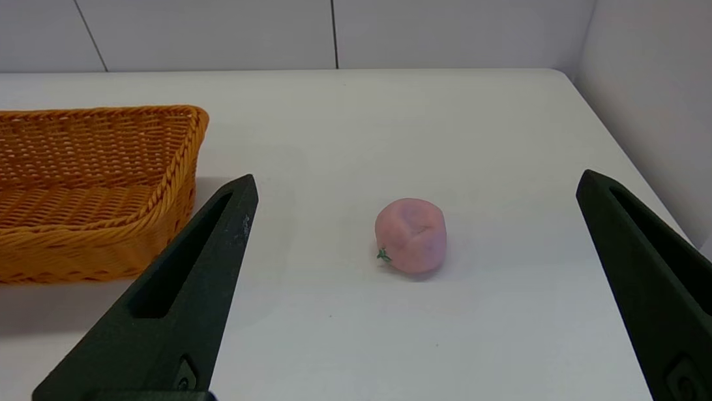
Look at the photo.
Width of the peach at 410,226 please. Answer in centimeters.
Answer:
6.3 cm.
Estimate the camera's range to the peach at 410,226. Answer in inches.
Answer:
14.7 in.
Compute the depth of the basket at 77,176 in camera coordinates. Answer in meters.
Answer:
0.499 m.
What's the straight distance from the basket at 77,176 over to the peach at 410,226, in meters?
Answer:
0.407 m.
